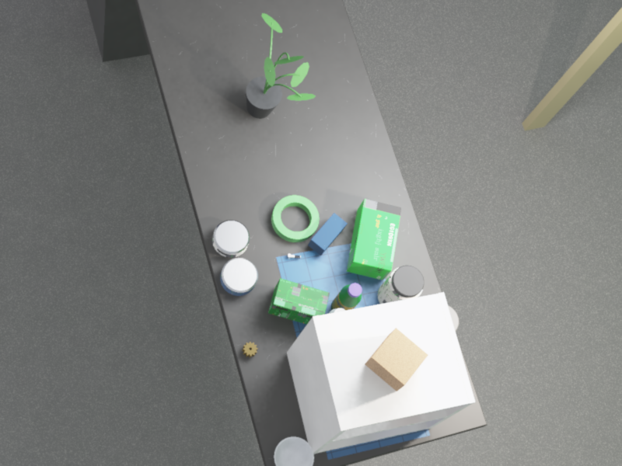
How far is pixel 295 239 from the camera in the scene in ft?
8.539

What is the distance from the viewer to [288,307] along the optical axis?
97.71 inches

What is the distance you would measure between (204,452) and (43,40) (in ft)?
4.842

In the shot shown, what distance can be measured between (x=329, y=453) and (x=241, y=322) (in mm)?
359

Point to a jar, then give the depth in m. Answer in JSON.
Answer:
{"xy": [401, 285], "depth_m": 2.495}

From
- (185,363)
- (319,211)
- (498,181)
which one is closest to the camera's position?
(319,211)

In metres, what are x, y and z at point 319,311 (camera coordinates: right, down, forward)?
(0.020, 0.180, 2.494)

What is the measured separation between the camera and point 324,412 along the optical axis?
2277 mm

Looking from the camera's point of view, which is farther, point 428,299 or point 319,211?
point 319,211

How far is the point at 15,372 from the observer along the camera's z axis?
10.763 feet

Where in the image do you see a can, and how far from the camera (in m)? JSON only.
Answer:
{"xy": [239, 276], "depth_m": 2.527}

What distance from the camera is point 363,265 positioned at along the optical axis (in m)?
2.562

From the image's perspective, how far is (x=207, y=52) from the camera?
2751 millimetres

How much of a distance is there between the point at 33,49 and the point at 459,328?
1696 mm

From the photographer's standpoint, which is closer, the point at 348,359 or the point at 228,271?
the point at 348,359

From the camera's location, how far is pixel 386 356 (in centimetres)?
218.4

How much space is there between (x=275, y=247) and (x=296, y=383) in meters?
0.337

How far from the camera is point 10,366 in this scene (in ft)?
10.772

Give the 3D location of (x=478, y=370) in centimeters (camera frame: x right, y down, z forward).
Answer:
(54.7, 44.8, 357.8)
